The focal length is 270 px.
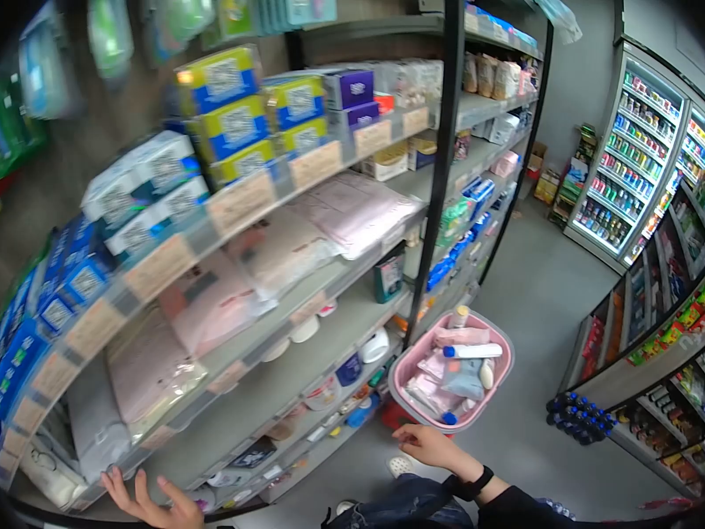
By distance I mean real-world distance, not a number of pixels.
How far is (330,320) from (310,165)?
40.9 cm

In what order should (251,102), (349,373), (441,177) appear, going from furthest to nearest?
1. (349,373)
2. (441,177)
3. (251,102)

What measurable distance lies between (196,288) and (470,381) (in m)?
0.766

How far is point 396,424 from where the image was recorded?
1152mm

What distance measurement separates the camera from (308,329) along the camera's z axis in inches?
22.14

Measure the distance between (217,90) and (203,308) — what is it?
251 millimetres

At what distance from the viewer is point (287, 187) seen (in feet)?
0.732

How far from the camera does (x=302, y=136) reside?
0.214 metres

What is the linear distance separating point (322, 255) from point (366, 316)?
252 millimetres

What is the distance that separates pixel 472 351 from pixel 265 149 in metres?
0.816

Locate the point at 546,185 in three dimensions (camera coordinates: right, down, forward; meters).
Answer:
(2.120, -0.897, 2.318)

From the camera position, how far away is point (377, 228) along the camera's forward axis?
0.400 meters

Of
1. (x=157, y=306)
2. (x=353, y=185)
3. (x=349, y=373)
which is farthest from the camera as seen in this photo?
(x=349, y=373)

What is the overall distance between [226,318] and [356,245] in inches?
7.91

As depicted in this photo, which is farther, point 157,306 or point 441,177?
point 441,177

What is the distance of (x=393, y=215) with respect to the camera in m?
0.419

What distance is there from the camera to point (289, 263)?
1.150ft

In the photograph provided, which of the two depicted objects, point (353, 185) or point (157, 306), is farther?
point (353, 185)

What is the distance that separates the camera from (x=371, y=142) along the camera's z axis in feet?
0.875

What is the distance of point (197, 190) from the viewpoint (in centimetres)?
18.3

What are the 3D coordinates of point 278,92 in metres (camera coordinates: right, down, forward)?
(-0.058, -0.134, 0.174)

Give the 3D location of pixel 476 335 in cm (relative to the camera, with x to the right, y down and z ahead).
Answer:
(42.6, 23.9, 83.8)
